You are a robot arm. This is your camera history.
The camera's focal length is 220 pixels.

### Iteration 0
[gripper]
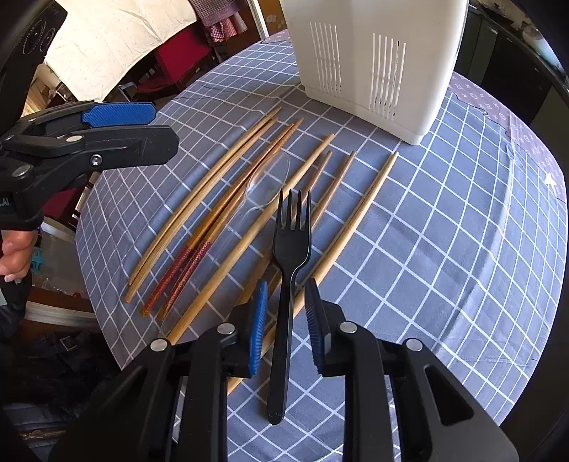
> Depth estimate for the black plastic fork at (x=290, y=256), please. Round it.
5 inches

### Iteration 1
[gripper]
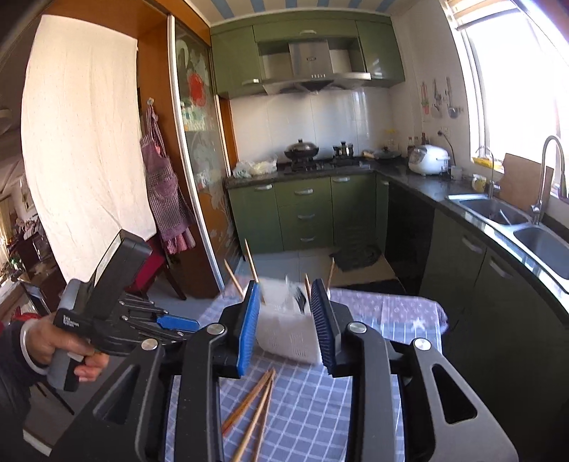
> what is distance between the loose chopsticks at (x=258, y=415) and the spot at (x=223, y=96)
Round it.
88 inches
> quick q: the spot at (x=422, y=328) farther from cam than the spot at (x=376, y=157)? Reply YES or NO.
NO
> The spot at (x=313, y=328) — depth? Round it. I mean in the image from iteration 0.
3 inches
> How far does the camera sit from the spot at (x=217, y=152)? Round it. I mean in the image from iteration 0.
8 inches
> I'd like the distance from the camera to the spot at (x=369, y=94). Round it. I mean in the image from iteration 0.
6 inches
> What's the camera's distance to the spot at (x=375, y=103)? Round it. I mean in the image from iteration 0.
6 inches
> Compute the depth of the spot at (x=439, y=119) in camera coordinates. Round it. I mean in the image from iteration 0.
6 inches
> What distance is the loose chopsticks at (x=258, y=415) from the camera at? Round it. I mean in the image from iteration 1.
11 inches
